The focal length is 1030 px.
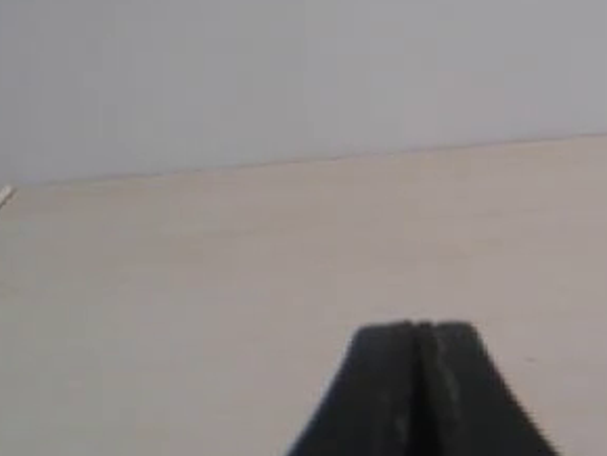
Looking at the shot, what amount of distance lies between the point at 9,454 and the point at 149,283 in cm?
14.4

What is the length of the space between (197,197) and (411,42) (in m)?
0.18

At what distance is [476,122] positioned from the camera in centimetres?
69.2

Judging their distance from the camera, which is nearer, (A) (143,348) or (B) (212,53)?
(A) (143,348)

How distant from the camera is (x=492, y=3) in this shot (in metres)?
0.64

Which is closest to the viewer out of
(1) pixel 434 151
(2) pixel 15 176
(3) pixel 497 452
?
(3) pixel 497 452

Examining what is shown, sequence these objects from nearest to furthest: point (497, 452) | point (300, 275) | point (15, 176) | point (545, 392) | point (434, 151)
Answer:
point (497, 452) < point (545, 392) < point (300, 275) < point (434, 151) < point (15, 176)

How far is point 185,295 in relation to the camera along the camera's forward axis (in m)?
0.59

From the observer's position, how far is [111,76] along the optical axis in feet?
2.31

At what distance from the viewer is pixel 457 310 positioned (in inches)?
20.85

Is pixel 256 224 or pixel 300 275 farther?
pixel 256 224

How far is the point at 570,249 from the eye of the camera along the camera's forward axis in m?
0.56

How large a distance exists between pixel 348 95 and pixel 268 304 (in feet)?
0.61

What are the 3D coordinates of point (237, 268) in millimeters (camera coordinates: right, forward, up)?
(-38, 608, -23)

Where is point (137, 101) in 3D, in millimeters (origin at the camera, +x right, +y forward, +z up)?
(-113, 714, 87)

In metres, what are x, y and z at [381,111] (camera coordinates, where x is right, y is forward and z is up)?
(0.053, 0.696, 0.079)

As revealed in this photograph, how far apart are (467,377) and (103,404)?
0.43 m

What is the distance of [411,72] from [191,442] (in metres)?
0.30

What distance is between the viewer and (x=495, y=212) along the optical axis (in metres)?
0.61

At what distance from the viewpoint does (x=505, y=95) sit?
0.68m

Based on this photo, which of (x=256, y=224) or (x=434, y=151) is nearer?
(x=256, y=224)

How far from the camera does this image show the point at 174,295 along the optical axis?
23.28 inches

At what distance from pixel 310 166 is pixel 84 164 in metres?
0.16
